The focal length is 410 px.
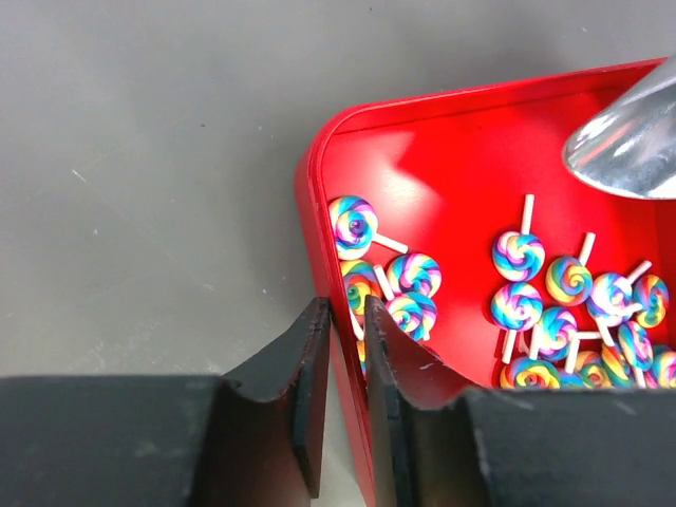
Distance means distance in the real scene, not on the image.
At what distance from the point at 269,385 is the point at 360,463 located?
0.397 feet

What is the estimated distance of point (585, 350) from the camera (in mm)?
212

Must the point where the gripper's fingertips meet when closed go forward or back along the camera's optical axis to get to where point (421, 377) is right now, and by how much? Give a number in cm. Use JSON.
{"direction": "back", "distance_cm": 7.1}

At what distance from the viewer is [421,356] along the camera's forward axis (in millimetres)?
91

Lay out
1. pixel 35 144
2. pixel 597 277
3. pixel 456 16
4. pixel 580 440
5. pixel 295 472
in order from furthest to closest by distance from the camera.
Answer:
pixel 597 277 > pixel 456 16 > pixel 35 144 > pixel 295 472 > pixel 580 440

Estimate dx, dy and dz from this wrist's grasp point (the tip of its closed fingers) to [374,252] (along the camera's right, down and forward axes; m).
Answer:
(0.013, -0.020, 0.037)

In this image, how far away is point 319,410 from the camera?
9.6 centimetres

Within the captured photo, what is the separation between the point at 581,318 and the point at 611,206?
2.37 inches

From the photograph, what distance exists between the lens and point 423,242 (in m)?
0.192

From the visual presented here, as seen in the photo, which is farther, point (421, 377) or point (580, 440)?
point (421, 377)

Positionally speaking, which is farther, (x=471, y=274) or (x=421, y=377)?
(x=471, y=274)

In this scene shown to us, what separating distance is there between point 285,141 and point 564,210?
142mm

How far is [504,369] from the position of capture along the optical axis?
8.00 inches

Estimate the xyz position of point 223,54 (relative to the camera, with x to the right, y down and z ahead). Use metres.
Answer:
(-0.050, -0.083, 0.170)

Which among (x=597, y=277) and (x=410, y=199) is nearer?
(x=410, y=199)

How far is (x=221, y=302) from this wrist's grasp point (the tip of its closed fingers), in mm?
63

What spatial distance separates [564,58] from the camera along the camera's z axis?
200 mm

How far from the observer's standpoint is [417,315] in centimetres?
18.4

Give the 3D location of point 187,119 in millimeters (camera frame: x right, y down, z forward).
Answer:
(-65, -56, 171)

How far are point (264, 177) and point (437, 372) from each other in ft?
0.409

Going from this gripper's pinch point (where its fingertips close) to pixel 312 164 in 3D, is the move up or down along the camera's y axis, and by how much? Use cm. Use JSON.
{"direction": "up", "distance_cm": 4.8}

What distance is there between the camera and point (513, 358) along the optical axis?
204 millimetres

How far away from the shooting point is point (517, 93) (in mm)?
178

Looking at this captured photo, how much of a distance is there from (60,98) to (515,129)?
0.198 meters

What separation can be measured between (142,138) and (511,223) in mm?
171

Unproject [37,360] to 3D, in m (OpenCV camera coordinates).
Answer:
(-0.127, 0.044, 0.169)

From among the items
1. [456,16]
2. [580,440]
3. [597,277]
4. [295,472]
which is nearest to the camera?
[580,440]
